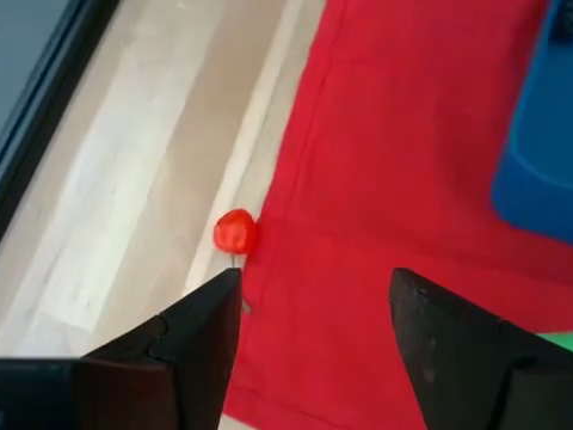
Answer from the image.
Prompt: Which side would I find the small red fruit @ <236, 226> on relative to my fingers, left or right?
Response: Left.

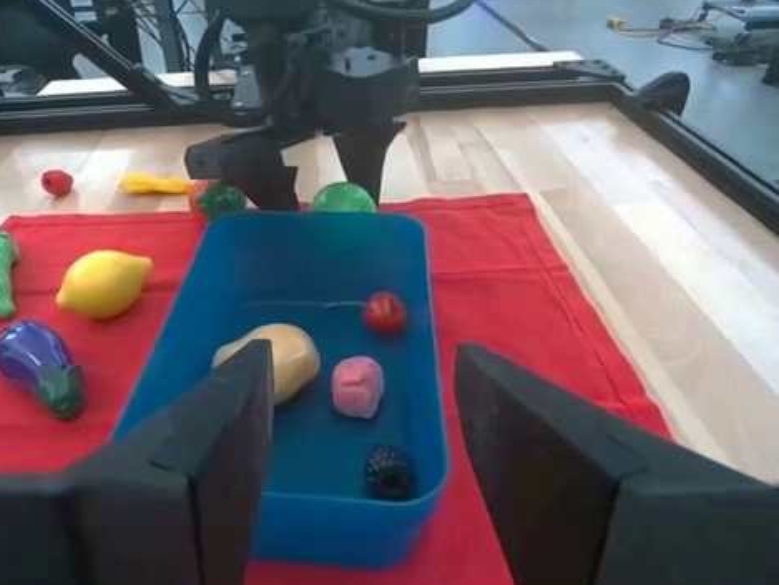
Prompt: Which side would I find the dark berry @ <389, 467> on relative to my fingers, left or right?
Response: Right.

